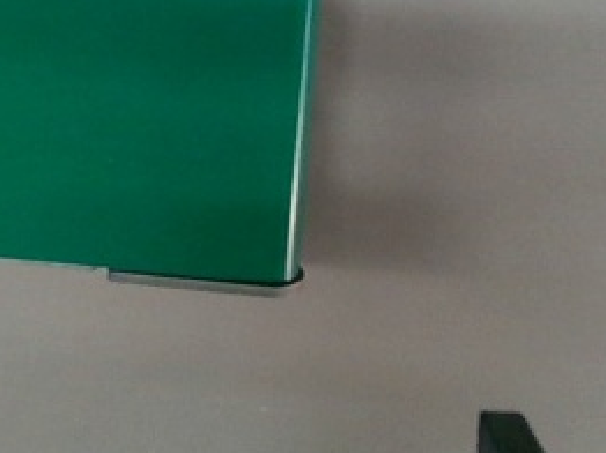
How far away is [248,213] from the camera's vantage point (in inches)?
14.62

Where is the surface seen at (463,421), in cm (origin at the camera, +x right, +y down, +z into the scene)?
(8.4, 10.1, 48.9)

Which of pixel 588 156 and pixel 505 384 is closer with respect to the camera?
pixel 588 156

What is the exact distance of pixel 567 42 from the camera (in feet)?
1.32

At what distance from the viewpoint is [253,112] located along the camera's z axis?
1.161 ft

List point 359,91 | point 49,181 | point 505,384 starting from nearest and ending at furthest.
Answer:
point 49,181 → point 359,91 → point 505,384

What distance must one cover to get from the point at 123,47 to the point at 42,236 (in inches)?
3.54

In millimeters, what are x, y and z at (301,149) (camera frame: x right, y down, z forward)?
(-1, -32, 363)

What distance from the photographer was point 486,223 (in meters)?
0.44

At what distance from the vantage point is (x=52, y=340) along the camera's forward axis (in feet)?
1.58

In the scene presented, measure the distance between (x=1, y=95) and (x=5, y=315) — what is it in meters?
0.16

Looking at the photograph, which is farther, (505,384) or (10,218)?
(505,384)

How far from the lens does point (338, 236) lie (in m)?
0.45

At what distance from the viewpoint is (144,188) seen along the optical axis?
0.37 m

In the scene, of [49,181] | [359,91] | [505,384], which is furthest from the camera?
[505,384]

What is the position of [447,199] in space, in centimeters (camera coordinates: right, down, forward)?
(7.0, -1.4, 43.7)

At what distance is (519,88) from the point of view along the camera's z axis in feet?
1.35

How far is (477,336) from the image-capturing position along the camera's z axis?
467 mm

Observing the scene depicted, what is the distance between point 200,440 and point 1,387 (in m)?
0.11

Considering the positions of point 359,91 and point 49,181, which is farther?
point 359,91

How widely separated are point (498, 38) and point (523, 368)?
17.4 cm

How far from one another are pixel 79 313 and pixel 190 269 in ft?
0.39

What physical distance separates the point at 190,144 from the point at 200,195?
22 millimetres
